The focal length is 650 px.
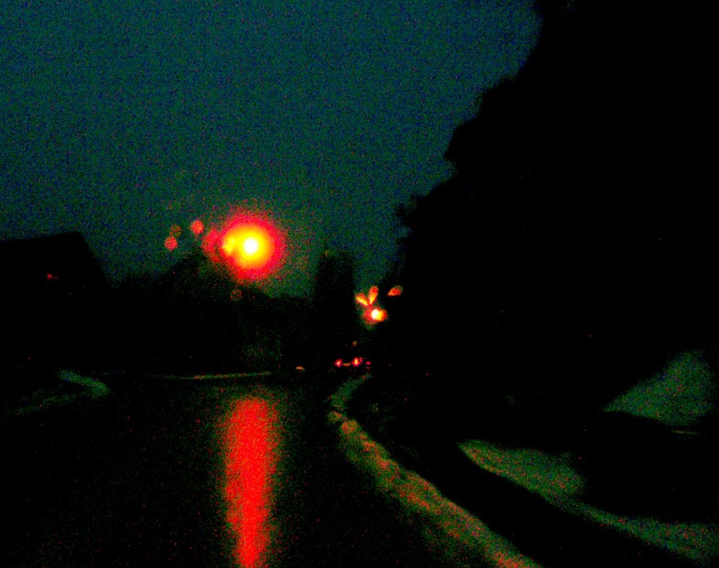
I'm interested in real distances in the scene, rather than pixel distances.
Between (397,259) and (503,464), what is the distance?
16.6 feet

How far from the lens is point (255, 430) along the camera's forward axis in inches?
485

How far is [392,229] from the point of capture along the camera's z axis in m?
11.6

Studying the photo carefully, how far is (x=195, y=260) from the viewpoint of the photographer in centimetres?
5159

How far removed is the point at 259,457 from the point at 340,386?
17879mm

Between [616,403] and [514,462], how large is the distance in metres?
2.06

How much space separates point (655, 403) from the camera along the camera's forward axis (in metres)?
6.57

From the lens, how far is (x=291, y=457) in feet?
30.6

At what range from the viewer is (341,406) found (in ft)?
55.8

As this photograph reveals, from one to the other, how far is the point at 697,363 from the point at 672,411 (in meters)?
1.19

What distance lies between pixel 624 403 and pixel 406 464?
2.59 metres

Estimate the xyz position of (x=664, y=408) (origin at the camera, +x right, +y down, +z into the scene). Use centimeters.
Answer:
(265, 112, 641)

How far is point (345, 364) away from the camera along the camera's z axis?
156 ft

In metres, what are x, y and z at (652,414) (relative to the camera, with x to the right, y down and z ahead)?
(2.55, 1.16, 6.39)

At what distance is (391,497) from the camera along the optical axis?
21.9ft

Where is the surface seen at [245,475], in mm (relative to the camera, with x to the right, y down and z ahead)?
(-1326, 2279, 7549)

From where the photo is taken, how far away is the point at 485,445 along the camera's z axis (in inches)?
387
